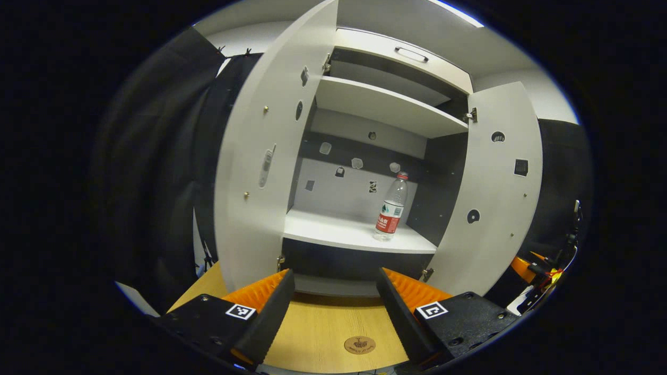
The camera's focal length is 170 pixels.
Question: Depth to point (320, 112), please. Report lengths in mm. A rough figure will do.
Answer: The picture puts point (320, 112) at a depth of 626 mm.

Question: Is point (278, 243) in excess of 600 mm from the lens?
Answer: No.

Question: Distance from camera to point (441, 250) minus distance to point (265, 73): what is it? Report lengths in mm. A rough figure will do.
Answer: The distance from the camera to point (441, 250) exceeds that to point (265, 73) by 289 mm.

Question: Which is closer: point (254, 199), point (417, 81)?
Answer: Between point (254, 199) and point (417, 81), the one more in the foreground is point (254, 199).

